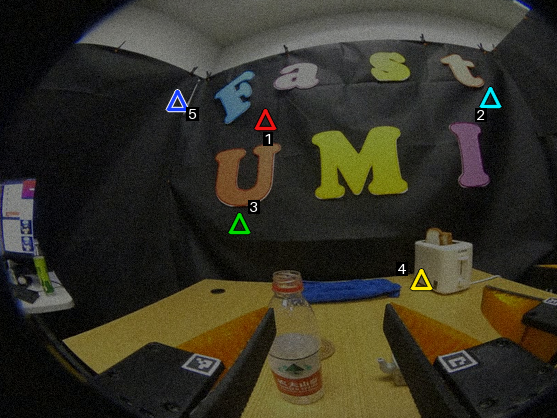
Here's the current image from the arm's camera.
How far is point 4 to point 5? 146.7 centimeters
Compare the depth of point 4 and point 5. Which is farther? point 5
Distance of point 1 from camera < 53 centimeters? no
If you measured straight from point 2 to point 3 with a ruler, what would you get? 125.9 centimeters
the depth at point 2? 49.5 centimeters
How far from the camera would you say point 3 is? 81.7 centimeters
